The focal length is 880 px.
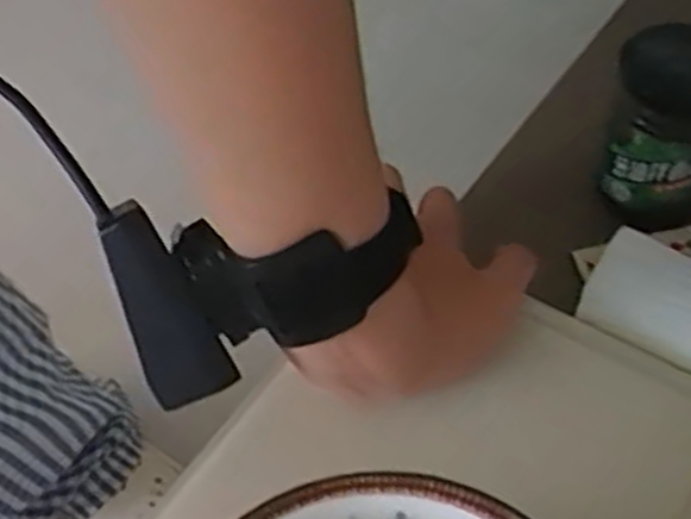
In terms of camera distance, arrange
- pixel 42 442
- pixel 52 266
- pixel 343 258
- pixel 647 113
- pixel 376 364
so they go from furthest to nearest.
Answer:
pixel 52 266
pixel 42 442
pixel 647 113
pixel 376 364
pixel 343 258

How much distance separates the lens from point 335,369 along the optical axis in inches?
12.44

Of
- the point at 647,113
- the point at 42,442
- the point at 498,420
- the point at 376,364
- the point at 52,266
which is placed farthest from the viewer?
the point at 52,266

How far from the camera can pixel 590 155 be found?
17.42 inches

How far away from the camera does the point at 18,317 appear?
0.593m

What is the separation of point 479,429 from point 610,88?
17.1cm

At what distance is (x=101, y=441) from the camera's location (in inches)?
29.02

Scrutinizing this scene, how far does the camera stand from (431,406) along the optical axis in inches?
13.75

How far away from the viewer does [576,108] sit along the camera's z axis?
1.428 ft

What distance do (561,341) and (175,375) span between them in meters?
0.160

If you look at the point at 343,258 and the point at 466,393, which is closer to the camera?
the point at 343,258

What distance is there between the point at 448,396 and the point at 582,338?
0.066m

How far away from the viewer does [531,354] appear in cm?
36.2

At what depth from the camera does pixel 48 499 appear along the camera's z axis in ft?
2.288

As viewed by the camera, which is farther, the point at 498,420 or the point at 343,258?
the point at 498,420

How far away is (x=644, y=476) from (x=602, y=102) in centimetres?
17.3

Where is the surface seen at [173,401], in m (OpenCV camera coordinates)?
(-0.060, 0.050, 0.311)

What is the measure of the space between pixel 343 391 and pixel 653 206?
19.8 cm

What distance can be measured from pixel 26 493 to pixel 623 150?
46.7cm

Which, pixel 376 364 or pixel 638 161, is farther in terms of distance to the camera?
pixel 638 161

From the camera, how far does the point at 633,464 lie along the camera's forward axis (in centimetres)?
34.5

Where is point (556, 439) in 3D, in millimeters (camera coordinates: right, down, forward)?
(84, 72, 351)

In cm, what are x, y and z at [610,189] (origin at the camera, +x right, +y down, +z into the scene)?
(13.3, -3.5, 44.0)
